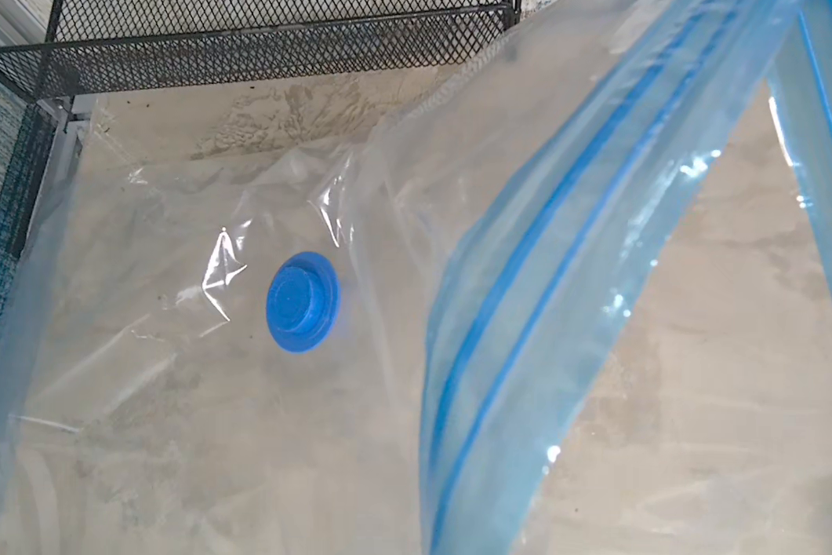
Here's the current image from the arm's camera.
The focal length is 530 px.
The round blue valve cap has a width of 4.7 centimetres.
